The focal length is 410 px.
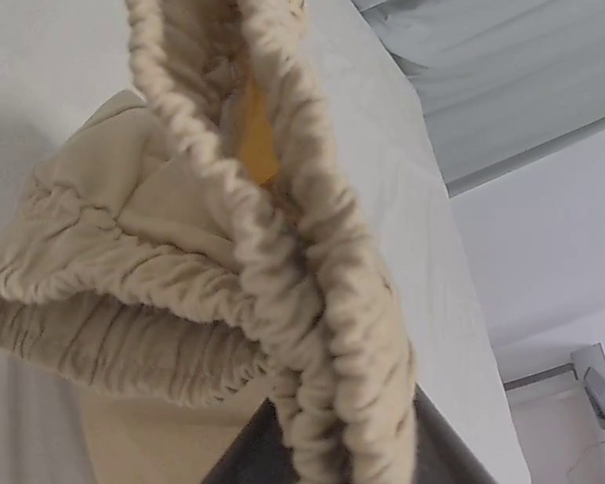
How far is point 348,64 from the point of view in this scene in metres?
0.81

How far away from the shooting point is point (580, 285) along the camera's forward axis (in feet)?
6.25

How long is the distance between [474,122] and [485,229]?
666 millimetres

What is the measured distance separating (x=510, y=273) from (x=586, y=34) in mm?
1288

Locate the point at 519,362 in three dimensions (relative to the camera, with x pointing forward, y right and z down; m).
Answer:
(2.195, 1.246, 0.747)

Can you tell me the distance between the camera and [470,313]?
37.69 inches

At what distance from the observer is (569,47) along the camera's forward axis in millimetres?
1274

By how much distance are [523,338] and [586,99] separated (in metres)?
1.37

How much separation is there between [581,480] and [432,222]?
2.19 metres

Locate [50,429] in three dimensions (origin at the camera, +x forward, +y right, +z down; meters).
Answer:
(0.177, -0.121, 0.094)

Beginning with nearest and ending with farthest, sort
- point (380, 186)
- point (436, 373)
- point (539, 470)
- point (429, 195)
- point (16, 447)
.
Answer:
1. point (16, 447)
2. point (436, 373)
3. point (380, 186)
4. point (429, 195)
5. point (539, 470)

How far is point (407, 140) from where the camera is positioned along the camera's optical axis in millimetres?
1046

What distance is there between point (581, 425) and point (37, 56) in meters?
2.79

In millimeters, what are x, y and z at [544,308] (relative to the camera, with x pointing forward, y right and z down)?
(2013, 1296, 404)

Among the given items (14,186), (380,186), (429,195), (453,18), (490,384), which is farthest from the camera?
(453,18)

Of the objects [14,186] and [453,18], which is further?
[453,18]

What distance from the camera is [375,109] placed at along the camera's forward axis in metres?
0.86

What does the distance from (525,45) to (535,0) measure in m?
0.20

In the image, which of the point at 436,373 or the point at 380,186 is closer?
the point at 436,373

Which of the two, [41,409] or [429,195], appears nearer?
[41,409]

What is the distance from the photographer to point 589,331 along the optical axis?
1.99m

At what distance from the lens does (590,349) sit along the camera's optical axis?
189.8 cm

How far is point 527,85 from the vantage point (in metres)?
1.47
